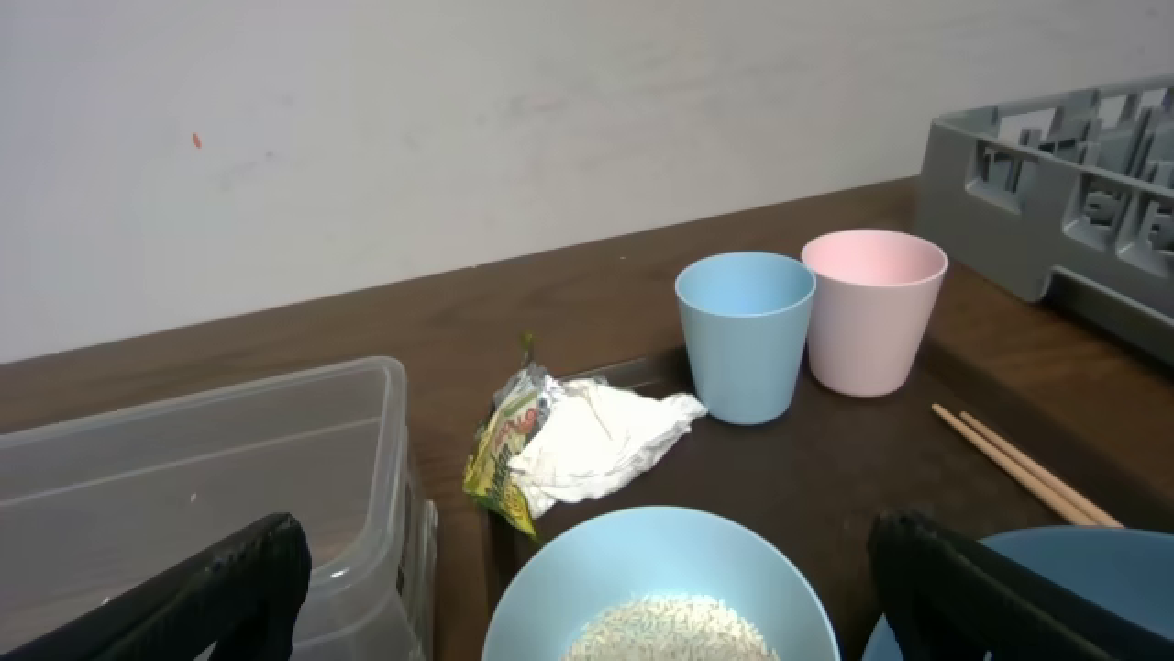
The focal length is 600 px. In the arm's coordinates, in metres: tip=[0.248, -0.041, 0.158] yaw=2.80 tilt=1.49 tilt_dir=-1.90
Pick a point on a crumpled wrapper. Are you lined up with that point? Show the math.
Crumpled wrapper: at (501, 452)
Spot straight below the gripper: below the picture
Offset right in the picture ≈ -0.060 m
Offset up in the picture ≈ 0.170 m
Picture right, in the arm's axes = (cos(yaw), sin(yaw)) = (cos(2.80), sin(2.80)) = (-0.942, 0.335)
Picture up, in the arm's axes = (-sin(yaw), cos(yaw)) = (-0.335, -0.942)
Move = offset right * picture right + offset up * picture up = -0.060 * (-0.942, 0.335) + 0.170 * (-0.335, -0.942) = (0.000, -0.180) m
Goal = tip + move = (0.248, -0.041) + (0.000, -0.180) = (0.248, -0.221) m
Length of the move = sqrt(0.000^2 + (-0.180)^2) = 0.180 m
Lined up (within 0.02 m)? 0.180 >= 0.02, so no
